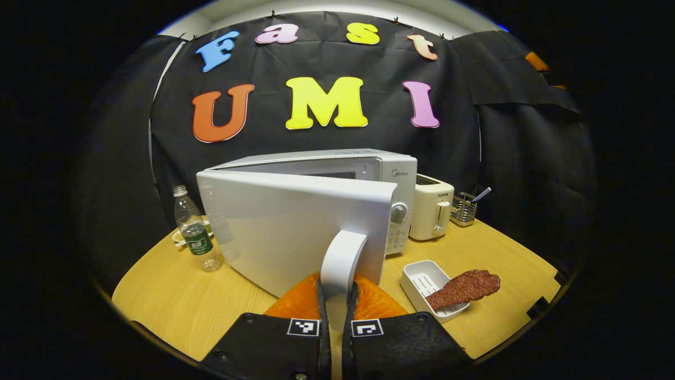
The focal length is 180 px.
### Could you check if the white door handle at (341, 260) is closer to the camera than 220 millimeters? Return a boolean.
True

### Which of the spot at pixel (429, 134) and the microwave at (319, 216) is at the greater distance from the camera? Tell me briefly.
The farther one is the spot at pixel (429, 134).

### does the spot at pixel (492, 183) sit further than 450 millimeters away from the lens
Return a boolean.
True

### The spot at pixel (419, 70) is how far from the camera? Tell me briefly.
Maybe 678 millimeters.

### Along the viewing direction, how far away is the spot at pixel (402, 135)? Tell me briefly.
735 millimeters from the camera.

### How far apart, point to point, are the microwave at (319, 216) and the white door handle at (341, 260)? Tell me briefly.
I get 41 millimeters.

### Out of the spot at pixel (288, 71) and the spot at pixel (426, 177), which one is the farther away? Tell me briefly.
The spot at pixel (288, 71) is deeper.

